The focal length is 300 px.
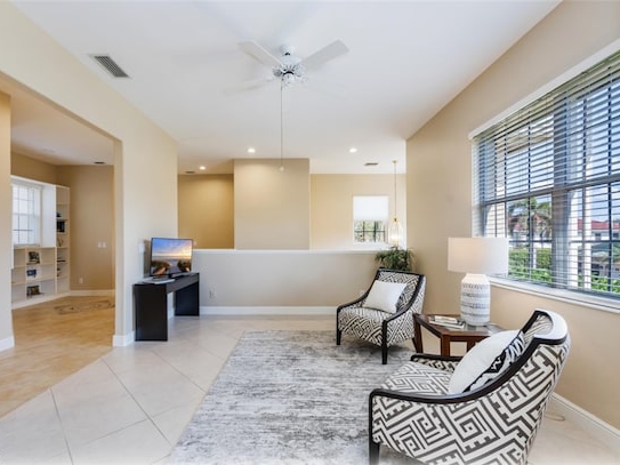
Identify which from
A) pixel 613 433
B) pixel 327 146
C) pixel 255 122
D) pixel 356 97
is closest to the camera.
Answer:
pixel 613 433

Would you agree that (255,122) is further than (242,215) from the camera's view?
No

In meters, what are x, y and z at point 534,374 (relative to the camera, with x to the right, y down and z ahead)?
(0.95, 0.60, 1.35)

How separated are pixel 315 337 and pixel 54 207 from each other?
5820mm

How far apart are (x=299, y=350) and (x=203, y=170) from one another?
5.27 m

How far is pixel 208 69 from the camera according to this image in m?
2.80

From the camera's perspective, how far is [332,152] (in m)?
5.91

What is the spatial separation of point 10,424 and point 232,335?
2218 millimetres

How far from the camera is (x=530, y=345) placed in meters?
1.38

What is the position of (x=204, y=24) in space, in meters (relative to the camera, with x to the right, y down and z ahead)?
(-0.80, -1.56, 2.23)

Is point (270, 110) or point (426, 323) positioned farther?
point (270, 110)

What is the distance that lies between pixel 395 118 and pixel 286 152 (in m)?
2.26

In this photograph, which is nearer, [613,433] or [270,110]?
[613,433]

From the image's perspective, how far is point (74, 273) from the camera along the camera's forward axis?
6272 millimetres

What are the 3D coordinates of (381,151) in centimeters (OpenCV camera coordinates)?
(136, -156, 595)

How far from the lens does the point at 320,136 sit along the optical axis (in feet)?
16.0

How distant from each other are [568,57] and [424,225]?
102 inches

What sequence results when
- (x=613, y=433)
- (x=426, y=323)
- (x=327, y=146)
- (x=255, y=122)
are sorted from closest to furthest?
(x=613, y=433) < (x=426, y=323) < (x=255, y=122) < (x=327, y=146)

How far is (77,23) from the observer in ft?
7.13

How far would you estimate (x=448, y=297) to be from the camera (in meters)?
3.88

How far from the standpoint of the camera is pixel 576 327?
2.15 m

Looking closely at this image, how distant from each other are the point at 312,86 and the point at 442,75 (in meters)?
1.29

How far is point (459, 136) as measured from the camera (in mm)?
3538
